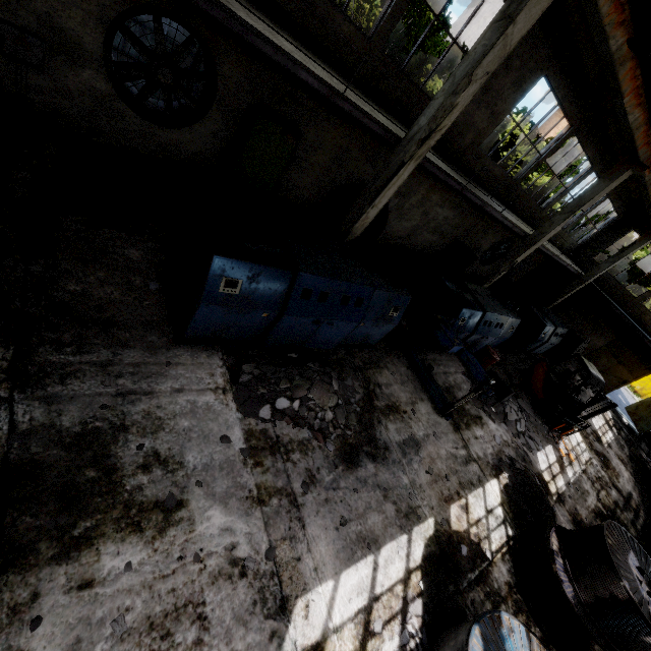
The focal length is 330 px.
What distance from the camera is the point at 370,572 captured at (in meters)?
5.09

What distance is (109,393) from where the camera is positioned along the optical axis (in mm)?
4500

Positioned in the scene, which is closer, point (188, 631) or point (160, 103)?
point (188, 631)

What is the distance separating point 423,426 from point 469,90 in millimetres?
7529

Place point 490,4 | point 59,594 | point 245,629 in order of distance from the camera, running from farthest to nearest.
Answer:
point 490,4
point 245,629
point 59,594

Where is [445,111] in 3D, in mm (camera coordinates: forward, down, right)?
(6914, -4548, 2539)

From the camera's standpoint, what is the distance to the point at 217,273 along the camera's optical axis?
498 centimetres

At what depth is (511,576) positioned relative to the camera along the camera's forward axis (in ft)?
22.2

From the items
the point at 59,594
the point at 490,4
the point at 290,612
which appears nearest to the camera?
the point at 59,594

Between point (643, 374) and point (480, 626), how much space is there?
945 inches

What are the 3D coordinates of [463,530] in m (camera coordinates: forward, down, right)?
(6.77, 4.27, 2.87)

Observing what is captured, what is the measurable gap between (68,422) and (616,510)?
16.6 meters

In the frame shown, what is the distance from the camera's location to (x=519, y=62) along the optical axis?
32.4 ft

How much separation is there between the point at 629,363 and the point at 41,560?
94.3 ft

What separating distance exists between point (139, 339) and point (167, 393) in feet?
3.39

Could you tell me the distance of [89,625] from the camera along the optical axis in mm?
3152

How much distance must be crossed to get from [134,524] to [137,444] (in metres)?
0.95

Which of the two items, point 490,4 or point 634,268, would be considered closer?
point 634,268

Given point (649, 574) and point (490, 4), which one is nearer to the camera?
point (649, 574)

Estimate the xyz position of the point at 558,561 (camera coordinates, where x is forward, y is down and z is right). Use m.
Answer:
(6.52, 4.74, 4.68)

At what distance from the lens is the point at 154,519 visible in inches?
155

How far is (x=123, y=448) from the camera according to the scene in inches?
165

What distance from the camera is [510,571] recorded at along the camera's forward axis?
269 inches
